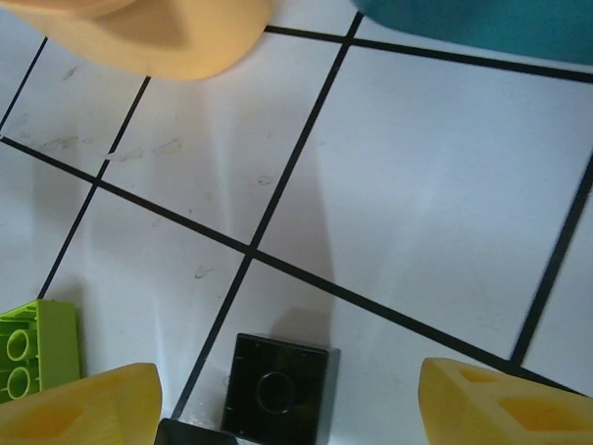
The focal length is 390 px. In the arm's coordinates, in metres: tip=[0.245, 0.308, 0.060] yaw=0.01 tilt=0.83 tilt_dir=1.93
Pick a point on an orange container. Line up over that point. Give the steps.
Orange container: at (179, 39)
Going straight down, the gripper lands at: (318, 376)
Error right in the image ≈ -0.046 m
Error up in the image ≈ 0.127 m
Image right, in the arm's axes = (cos(yaw), sin(yaw)) = (cos(0.01), sin(0.01)) = (1.000, 0.010)
Image up, in the arm's axes = (-sin(yaw), cos(yaw)) = (-0.010, 1.000)
Move = error right × image right + error up × image up = -0.046 × (1.000, 0.010) + 0.127 × (-0.010, 1.000) = (-0.047, 0.127) m
Goal = tip + move = (0.245, 0.308) + (-0.047, 0.127) = (0.198, 0.435) m
Distance to move = √((-0.047)² + 0.127²) = 0.135 m
Lined up before the move (within 0.02 m)? 0.135 ≥ 0.02, so no
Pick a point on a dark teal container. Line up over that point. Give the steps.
Dark teal container: at (552, 29)
Going straight down, the gripper lands at: (318, 376)
Error right in the image ≈ 0.085 m
Error up in the image ≈ 0.111 m
Image right, in the arm's axes = (cos(yaw), sin(yaw)) = (cos(0.01), sin(0.01)) = (1.000, 0.010)
Image up, in the arm's axes = (-sin(yaw), cos(yaw)) = (-0.010, 1.000)
Move = error right × image right + error up × image up = 0.085 × (1.000, 0.010) + 0.111 × (-0.010, 1.000) = (0.084, 0.112) m
Goal = tip + move = (0.245, 0.308) + (0.084, 0.112) = (0.329, 0.420) m
Distance to move = √(0.084² + 0.112²) = 0.140 m
Lined up before the move (within 0.02 m)? 0.140 ≥ 0.02, so no
